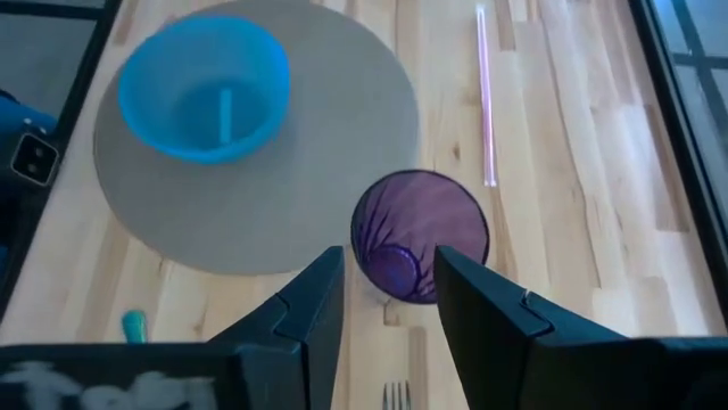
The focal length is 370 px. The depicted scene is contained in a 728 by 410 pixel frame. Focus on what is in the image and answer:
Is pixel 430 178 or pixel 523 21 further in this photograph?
pixel 523 21

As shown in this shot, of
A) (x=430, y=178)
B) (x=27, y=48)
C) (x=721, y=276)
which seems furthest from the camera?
(x=27, y=48)

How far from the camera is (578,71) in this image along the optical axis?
1.625 ft

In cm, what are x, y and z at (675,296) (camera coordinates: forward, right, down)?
(39.1, 33.5, 10.1)

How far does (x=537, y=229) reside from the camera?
16.16 inches

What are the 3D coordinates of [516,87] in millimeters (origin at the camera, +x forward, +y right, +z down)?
(479, 202, -150)

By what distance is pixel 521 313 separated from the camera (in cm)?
6.6

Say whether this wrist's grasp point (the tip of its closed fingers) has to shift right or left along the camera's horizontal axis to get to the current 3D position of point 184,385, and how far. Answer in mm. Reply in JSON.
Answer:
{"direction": "left", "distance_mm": 27}

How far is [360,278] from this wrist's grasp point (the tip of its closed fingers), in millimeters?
278

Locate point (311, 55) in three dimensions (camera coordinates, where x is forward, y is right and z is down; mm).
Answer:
(479, -66, -190)

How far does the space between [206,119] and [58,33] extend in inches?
9.86

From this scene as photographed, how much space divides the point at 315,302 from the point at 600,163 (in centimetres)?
48.3

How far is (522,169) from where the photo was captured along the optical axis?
0.437 meters

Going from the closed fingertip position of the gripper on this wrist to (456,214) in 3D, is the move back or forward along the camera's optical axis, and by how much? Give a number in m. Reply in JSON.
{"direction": "forward", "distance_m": 0.147}

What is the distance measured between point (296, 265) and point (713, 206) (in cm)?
47.1

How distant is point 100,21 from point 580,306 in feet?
2.217

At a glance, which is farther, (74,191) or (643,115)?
(643,115)

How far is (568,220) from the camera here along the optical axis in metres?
0.416

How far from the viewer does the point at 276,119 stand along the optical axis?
1.239ft

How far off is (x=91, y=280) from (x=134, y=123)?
0.162 m

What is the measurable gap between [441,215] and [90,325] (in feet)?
1.131

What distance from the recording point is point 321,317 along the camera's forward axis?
69 mm

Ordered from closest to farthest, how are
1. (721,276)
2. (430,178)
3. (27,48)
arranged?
1. (430,178)
2. (721,276)
3. (27,48)

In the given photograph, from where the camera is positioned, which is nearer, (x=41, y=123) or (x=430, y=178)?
(x=430, y=178)

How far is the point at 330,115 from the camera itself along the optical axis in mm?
448

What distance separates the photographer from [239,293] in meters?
0.368

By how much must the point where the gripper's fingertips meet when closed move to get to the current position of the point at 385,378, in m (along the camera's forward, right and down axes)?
(0.238, 0.011, 0.148)
